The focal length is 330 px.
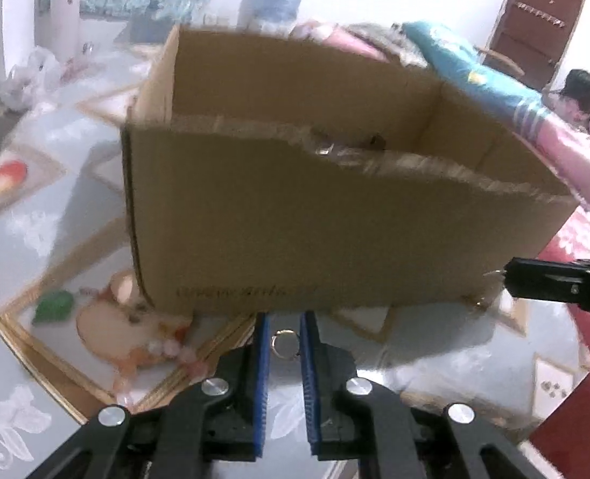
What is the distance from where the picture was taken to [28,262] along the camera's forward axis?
168mm

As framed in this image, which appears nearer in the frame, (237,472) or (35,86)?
(237,472)

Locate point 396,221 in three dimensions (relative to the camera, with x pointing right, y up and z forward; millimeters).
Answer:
(48, 9, 153)

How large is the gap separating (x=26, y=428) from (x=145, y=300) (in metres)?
0.101

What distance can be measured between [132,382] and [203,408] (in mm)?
100

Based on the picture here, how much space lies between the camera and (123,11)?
148.2cm

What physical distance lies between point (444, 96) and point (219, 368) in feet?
1.215

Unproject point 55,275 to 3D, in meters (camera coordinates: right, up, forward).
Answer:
(-0.151, -0.022, 0.169)

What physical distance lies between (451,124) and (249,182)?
30.2cm

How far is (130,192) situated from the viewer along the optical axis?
114mm

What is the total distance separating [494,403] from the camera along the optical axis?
0.182 meters

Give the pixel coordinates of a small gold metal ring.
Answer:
(283, 346)

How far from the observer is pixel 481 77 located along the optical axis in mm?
689

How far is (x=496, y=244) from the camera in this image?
19.3 cm

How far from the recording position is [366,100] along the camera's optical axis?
0.334 meters

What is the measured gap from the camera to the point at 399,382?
181 millimetres

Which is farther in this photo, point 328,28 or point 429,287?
point 328,28

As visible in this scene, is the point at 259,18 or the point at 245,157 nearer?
the point at 245,157
